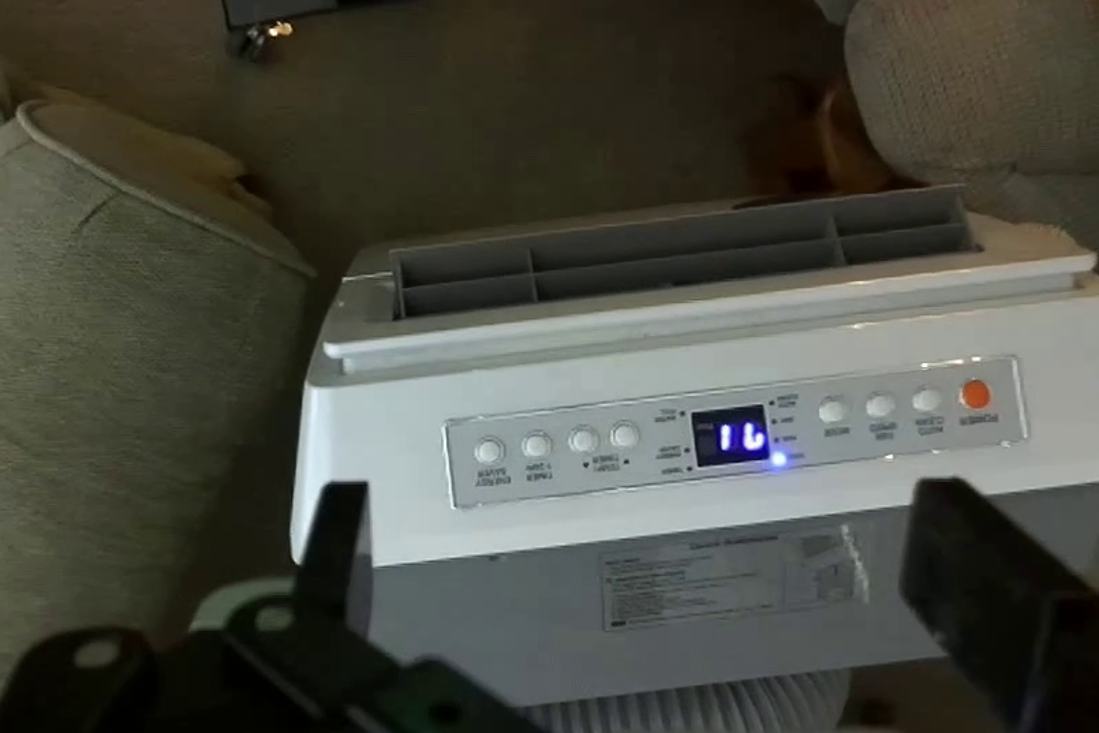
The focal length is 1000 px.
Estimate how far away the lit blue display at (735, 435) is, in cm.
53.4
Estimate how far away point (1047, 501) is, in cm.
55.0
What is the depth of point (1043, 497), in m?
0.548
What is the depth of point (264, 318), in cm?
69.0
